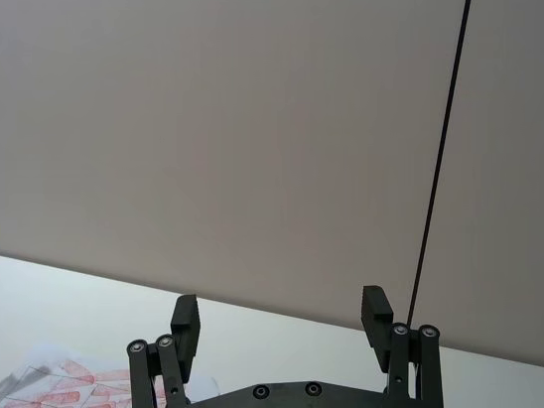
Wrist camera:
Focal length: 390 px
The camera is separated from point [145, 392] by 11.9 cm.
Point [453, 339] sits 41.0 cm from the camera.
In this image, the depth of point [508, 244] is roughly 35.6 cm.
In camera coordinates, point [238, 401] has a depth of 10.0 cm.
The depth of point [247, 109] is 39.9 cm.
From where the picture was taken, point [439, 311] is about 40.3 cm away.
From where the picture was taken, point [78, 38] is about 43.9 cm away.
